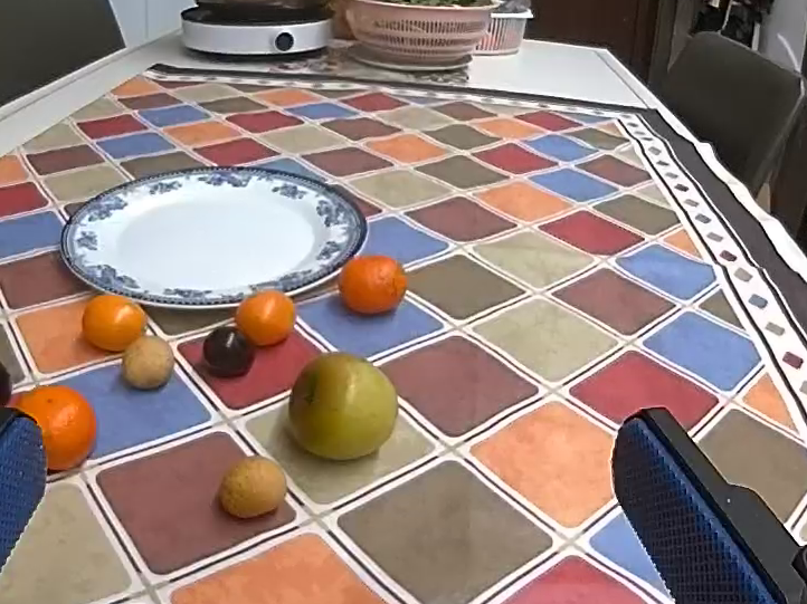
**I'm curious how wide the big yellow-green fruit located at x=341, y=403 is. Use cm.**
4.8 cm wide.

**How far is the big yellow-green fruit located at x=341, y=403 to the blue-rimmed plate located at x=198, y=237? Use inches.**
It comes to 9.5 in.

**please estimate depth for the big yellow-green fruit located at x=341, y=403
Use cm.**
28.5 cm.

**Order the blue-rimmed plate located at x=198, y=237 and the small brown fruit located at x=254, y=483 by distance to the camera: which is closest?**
Pretty sure it's the small brown fruit.

